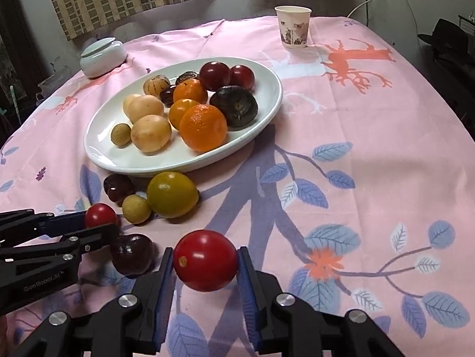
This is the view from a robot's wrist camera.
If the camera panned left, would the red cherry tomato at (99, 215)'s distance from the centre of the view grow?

no

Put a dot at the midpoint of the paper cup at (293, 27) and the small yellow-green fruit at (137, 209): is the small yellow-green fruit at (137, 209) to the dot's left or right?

left

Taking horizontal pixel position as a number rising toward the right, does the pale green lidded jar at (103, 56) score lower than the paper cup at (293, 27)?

yes

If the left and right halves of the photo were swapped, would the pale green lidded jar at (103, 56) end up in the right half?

yes

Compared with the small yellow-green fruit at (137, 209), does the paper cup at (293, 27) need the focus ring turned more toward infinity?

yes

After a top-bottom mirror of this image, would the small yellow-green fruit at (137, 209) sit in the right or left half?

left

